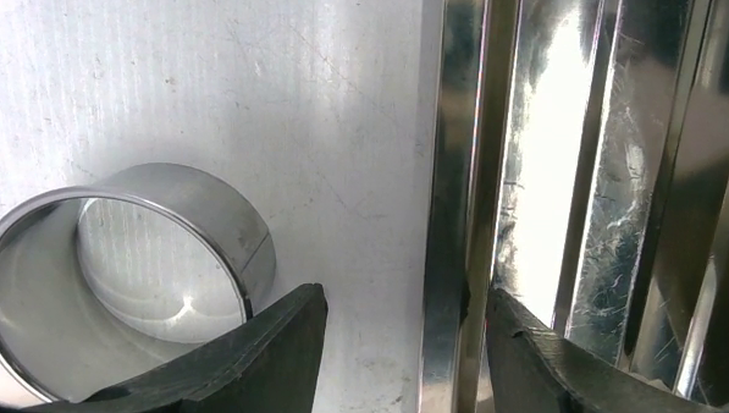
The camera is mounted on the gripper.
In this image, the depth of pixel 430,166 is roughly 142 millimetres.
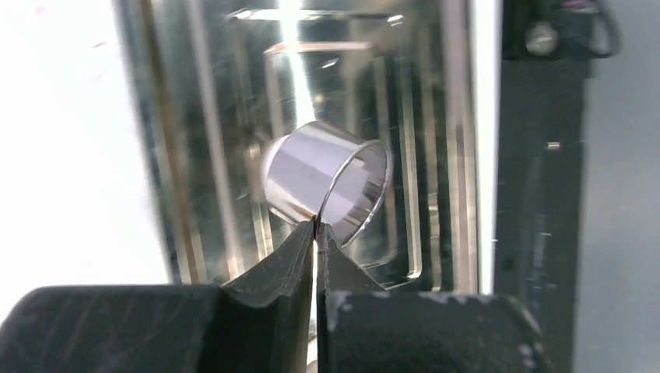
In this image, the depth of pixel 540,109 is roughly 336 millimetres.
